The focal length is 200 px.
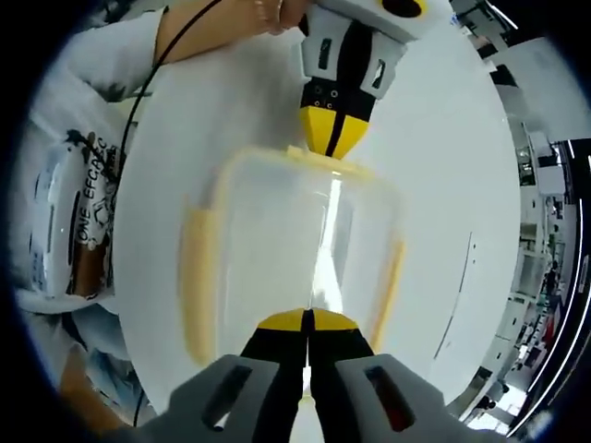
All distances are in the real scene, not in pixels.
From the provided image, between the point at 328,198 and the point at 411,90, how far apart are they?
0.947ft

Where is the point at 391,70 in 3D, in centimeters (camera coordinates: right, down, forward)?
(7.0, -12.5, 11.0)

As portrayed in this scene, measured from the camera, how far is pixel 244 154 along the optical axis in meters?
0.19

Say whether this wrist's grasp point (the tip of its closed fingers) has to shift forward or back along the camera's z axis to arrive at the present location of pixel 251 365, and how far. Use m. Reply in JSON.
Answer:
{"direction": "back", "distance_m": 0.071}

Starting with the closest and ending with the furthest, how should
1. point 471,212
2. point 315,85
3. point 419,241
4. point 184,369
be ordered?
point 315,85, point 184,369, point 419,241, point 471,212

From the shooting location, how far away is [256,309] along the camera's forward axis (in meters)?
0.20

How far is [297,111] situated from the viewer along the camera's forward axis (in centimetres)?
20.9

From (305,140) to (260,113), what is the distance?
0.205ft

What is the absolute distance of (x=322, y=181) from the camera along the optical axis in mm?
216

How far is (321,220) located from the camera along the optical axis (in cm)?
21.5

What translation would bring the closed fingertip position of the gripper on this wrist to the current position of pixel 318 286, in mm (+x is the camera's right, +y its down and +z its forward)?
(3, 15, 86)

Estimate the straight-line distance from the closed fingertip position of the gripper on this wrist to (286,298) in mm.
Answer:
87

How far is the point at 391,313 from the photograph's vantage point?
242 millimetres

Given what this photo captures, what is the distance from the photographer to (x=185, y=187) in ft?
0.58

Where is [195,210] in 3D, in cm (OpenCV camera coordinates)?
(-11.5, -1.4, 18.0)

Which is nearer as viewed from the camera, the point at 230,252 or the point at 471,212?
the point at 230,252

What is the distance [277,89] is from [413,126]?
0.727 feet

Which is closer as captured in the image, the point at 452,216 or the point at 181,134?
the point at 181,134

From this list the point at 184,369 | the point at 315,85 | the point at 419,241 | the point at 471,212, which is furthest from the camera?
the point at 471,212

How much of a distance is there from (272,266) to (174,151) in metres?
0.17

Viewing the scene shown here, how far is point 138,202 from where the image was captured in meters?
0.16

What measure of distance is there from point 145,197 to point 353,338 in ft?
0.77

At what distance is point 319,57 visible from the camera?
3.94 inches

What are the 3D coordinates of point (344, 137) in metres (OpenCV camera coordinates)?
(0.030, -0.066, 0.135)

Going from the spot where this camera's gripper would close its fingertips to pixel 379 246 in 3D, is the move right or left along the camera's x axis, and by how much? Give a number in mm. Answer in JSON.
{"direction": "right", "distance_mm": 82}

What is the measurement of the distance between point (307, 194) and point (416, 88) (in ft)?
1.07

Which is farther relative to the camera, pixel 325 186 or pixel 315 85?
pixel 325 186
